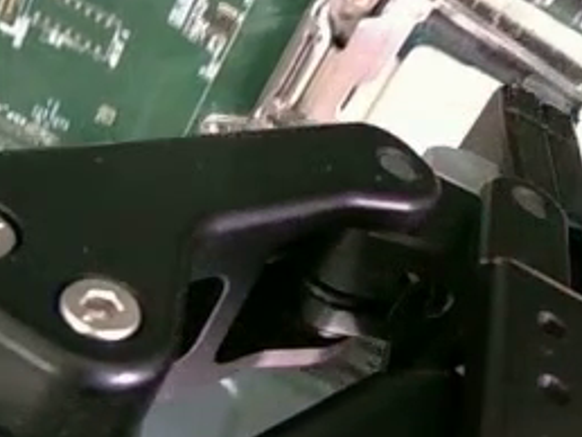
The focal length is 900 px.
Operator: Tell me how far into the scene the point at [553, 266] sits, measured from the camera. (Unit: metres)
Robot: 0.108 m
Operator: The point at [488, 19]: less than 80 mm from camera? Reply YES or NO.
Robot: NO
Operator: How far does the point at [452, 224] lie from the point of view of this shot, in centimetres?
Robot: 11.7 cm
